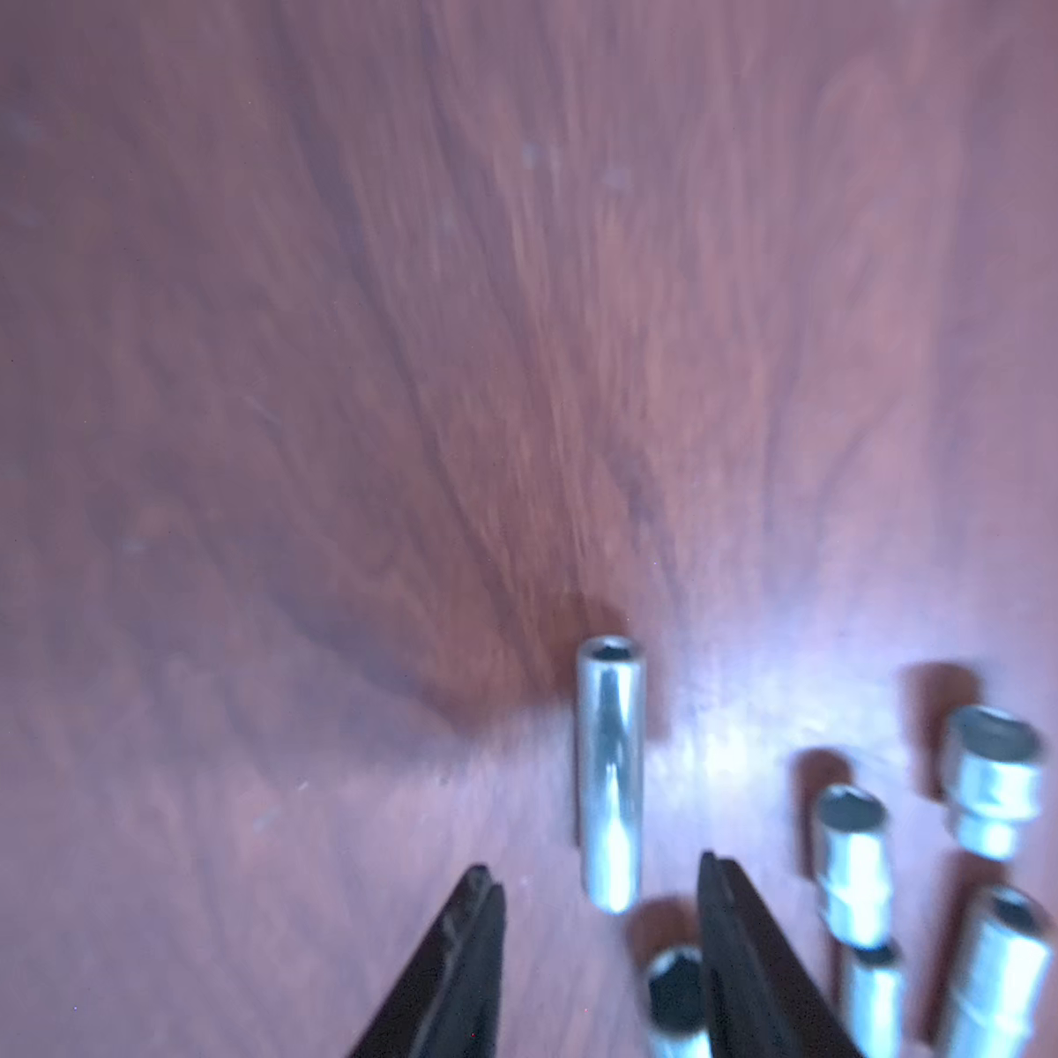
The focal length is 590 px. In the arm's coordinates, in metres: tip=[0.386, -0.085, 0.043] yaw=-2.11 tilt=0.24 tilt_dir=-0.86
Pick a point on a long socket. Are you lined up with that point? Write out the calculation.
Long socket: at (608, 769)
Spot straight below the gripper: (604, 817)
Error right in the image ~ 0.001 m
Error up in the image ~ 0.009 m
Image right, in the arm's axes = (cos(yaw), sin(yaw)) = (cos(-2.11), sin(-2.11)) = (-0.513, -0.858)
Image up, in the arm's axes = (-sin(yaw), cos(yaw)) = (0.858, -0.513)
Move = error right * image right + error up * image up = 0.001 * (-0.513, -0.858) + 0.009 * (0.858, -0.513) = (0.007, -0.005) m
Goal = tip + move = (0.386, -0.085) + (0.007, -0.005) = (0.393, -0.090) m
Length of the move = sqrt(0.007**2 + (-0.005)**2) = 0.009 m
Lined up (within 0.02 m)? 0.009 < 0.02, so yes
